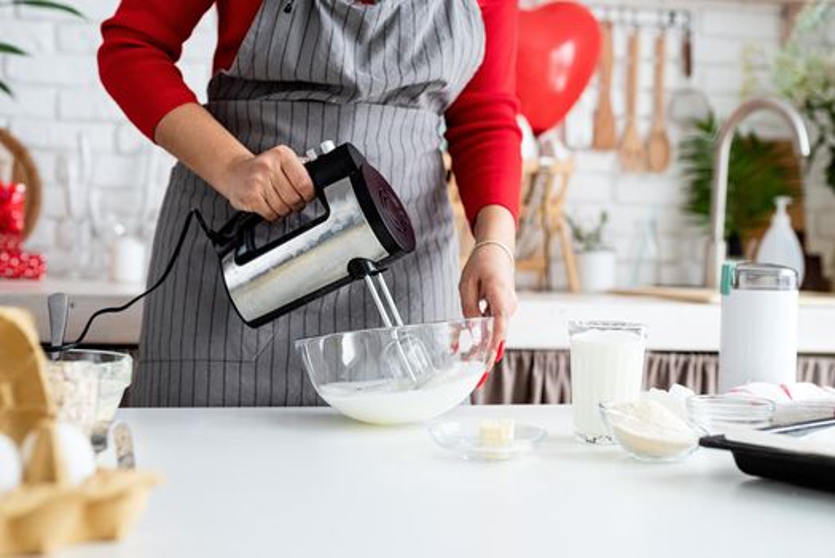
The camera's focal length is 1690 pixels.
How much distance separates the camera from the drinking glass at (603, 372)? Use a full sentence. The range from the camera to the drinking glass at (603, 372) is 1.79 meters.
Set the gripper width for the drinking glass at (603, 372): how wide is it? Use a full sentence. From the image, the width of the drinking glass at (603, 372) is estimated at 0.08 meters.
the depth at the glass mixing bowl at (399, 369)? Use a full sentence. The glass mixing bowl at (399, 369) sits 1.80 meters from the camera.
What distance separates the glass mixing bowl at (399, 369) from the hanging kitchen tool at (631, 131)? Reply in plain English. Straight-line distance, the glass mixing bowl at (399, 369) to the hanging kitchen tool at (631, 131): 2.28 meters.
